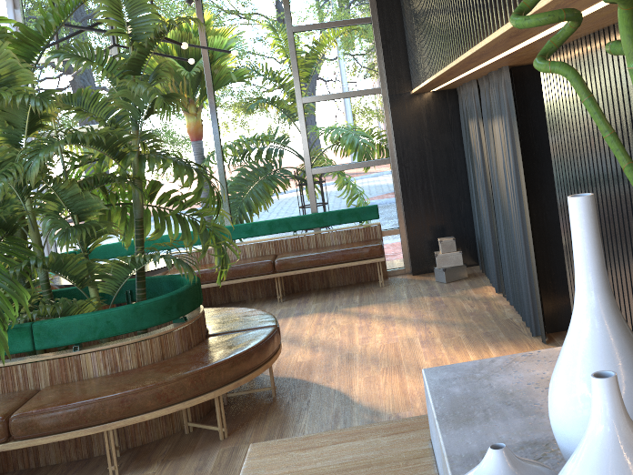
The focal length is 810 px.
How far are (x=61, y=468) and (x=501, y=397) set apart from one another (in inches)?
165

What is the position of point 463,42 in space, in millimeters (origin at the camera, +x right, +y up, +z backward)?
(829, 1109, -4470)

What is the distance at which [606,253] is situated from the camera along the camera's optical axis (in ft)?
13.2

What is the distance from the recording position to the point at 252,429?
5186mm

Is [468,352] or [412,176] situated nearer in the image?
[468,352]

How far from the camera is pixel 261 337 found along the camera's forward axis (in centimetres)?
545

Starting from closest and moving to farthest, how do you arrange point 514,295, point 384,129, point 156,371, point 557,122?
1. point 557,122
2. point 156,371
3. point 514,295
4. point 384,129

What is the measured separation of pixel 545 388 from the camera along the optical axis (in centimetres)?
149

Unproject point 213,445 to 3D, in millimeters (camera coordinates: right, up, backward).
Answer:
(-580, -1195, -5051)

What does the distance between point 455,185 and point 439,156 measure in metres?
0.37

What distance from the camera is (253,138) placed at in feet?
30.4

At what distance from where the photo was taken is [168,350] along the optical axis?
535 centimetres

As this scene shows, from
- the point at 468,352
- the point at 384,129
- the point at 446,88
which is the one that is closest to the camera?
the point at 468,352

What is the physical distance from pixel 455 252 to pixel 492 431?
283 inches

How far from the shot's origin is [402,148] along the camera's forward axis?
8974 millimetres

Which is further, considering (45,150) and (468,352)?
(468,352)

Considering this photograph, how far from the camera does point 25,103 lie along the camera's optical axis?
535cm

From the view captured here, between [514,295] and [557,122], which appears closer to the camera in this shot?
[557,122]

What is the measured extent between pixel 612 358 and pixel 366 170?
8328mm

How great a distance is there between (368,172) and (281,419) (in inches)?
176

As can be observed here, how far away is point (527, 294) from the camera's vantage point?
5.97m

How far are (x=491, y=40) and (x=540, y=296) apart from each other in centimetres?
290

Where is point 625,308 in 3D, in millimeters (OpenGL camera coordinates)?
(1506, -354, -3866)
